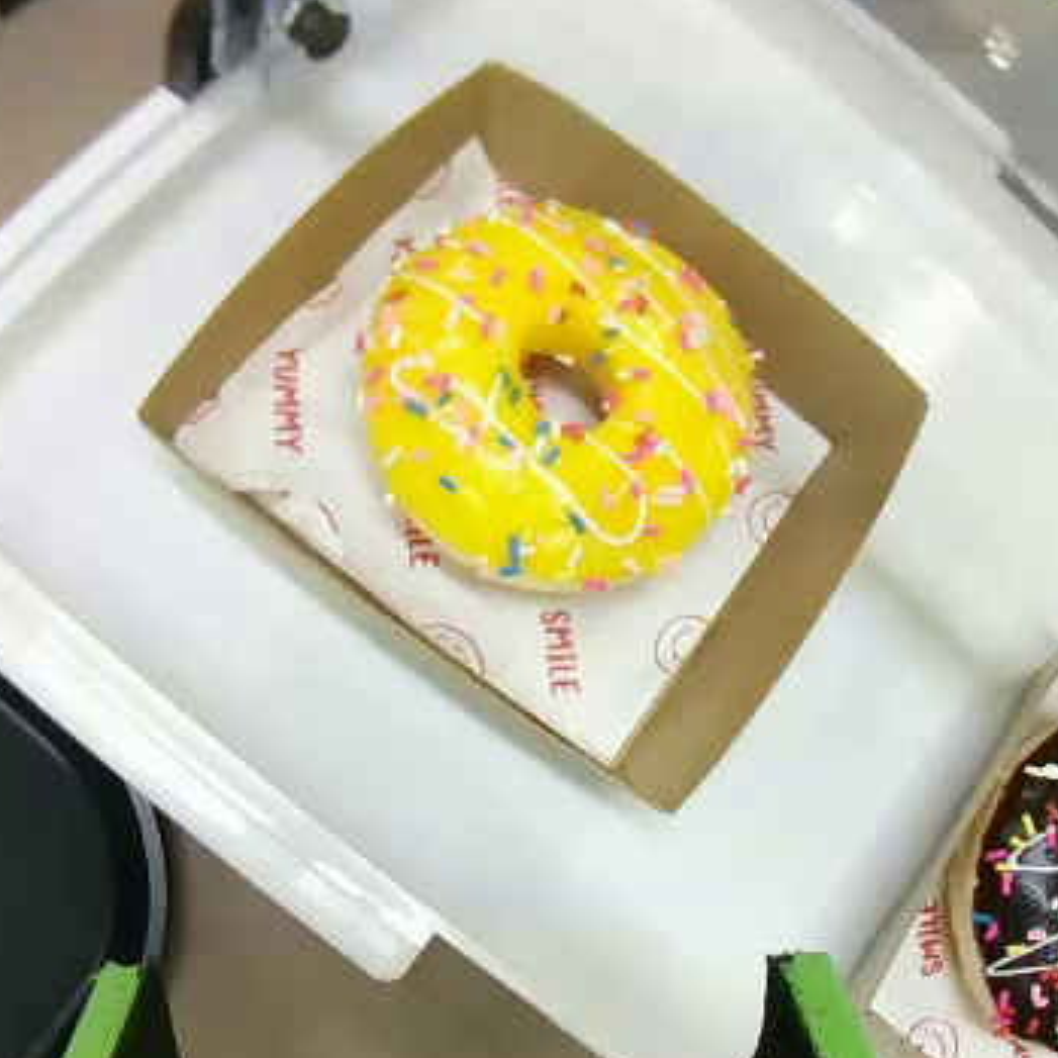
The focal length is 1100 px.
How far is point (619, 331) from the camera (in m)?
0.24
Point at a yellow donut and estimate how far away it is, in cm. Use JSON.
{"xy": [547, 507], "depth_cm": 22.8}
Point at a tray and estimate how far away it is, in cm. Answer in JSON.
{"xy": [244, 692], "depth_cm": 24.0}
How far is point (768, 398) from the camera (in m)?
0.28
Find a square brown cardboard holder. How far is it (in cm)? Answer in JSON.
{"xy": [844, 386], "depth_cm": 26.9}
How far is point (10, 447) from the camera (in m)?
0.23
